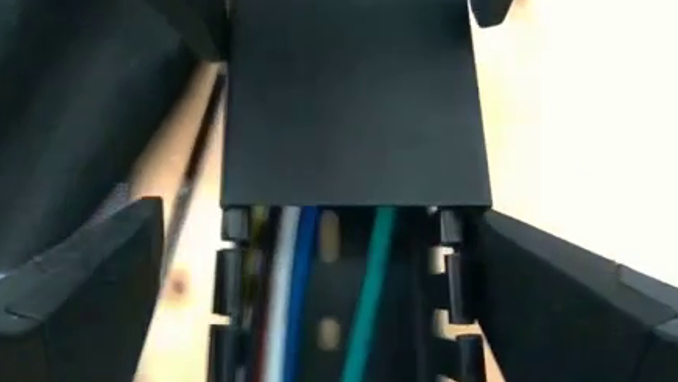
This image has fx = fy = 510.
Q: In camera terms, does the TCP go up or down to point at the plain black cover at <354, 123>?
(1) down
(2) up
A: 2
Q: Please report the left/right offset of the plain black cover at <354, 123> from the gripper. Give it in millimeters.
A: 6 millimetres right
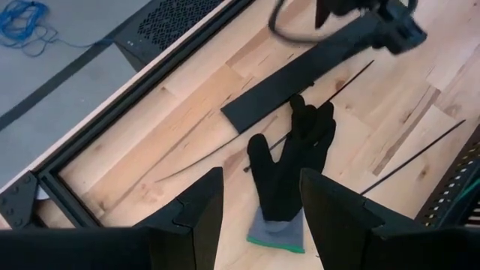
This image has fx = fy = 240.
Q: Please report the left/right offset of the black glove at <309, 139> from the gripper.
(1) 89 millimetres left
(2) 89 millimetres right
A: 2
